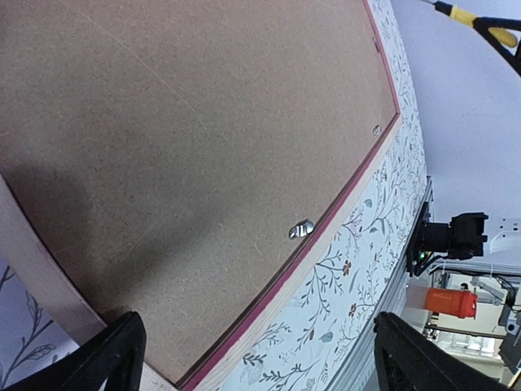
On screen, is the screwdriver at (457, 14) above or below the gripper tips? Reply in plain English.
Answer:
The screwdriver at (457, 14) appears above the gripper tips in the camera image.
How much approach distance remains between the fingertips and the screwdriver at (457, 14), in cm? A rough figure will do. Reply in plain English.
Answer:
To be level with the screwdriver at (457, 14), the gripper must still advance 20 centimeters.
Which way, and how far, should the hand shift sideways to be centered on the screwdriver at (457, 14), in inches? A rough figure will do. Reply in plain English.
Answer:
I need to move sideways to line up with the screwdriver at (457, 14), and the move is 8 inches right.
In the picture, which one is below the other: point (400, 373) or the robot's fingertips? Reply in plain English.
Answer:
Point (400, 373) appears below the robot's fingertips in the picture.
